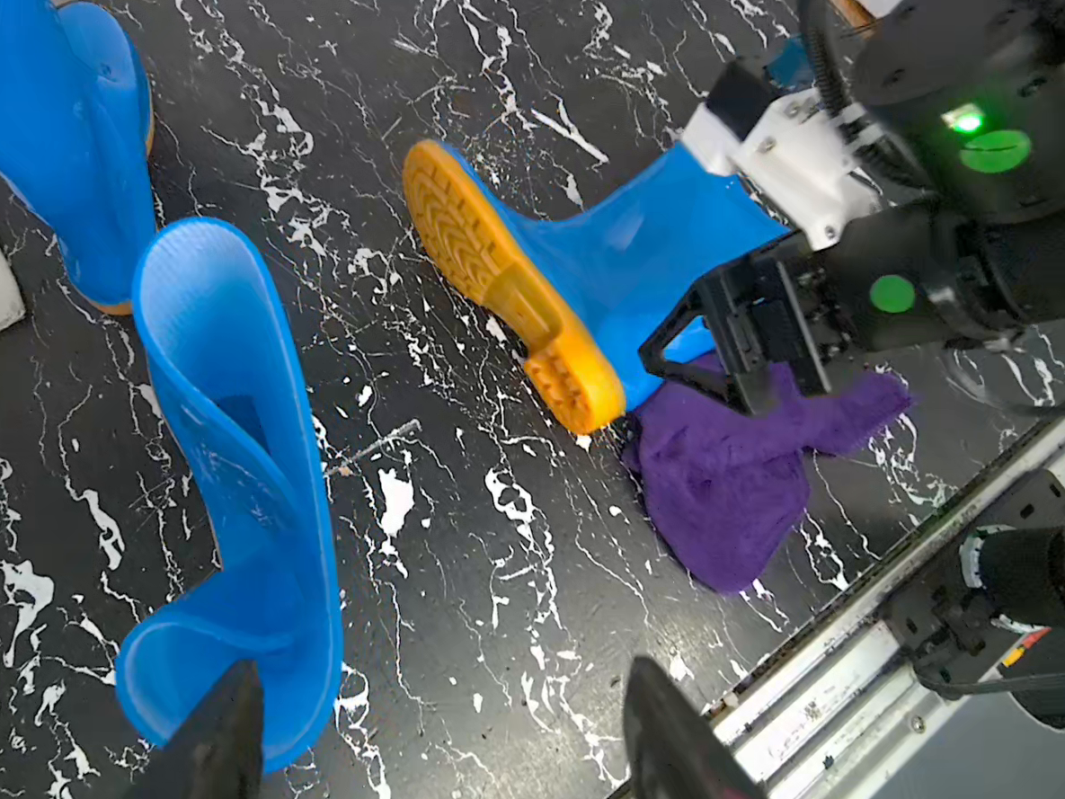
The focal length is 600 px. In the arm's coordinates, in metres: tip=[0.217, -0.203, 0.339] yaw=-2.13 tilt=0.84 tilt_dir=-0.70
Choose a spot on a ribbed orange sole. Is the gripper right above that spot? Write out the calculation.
Ribbed orange sole: pixel (481, 261)
Spot straight below the gripper: (372, 621)
Error right in the image: about 0.063 m
Error up in the image: about 0.219 m
Image right, in the arm's axes = (cos(yaw), sin(yaw)) = (cos(-2.13), sin(-2.13)) = (-0.531, -0.848)
Image up, in the arm's axes = (-sin(yaw), cos(yaw)) = (0.848, -0.531)
Move = error right * image right + error up * image up = 0.063 * (-0.531, -0.848) + 0.219 * (0.848, -0.531) = (0.152, -0.170) m
Goal = tip + move = (0.217, -0.203) + (0.152, -0.170) = (0.369, -0.373) m
Length of the move = sqrt(0.152^2 + (-0.170)^2) = 0.228 m
Lined up (within 0.02 m)? 0.228 >= 0.02, so no
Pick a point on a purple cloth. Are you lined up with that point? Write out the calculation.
Purple cloth: pixel (714, 463)
Spot straight below the gripper: (372, 621)
Error right in the image: about 0.238 m
Error up in the image: about 0.097 m
Image right, in the arm's axes = (cos(yaw), sin(yaw)) = (cos(-2.13), sin(-2.13)) = (-0.531, -0.848)
Image up, in the arm's axes = (-sin(yaw), cos(yaw)) = (0.848, -0.531)
Move = error right * image right + error up * image up = 0.238 * (-0.531, -0.848) + 0.097 * (0.848, -0.531) = (-0.044, -0.253) m
Goal = tip + move = (0.217, -0.203) + (-0.044, -0.253) = (0.173, -0.456) m
Length of the move = sqrt((-0.044)^2 + (-0.253)^2) = 0.257 m
Lined up (within 0.02 m)? 0.257 >= 0.02, so no
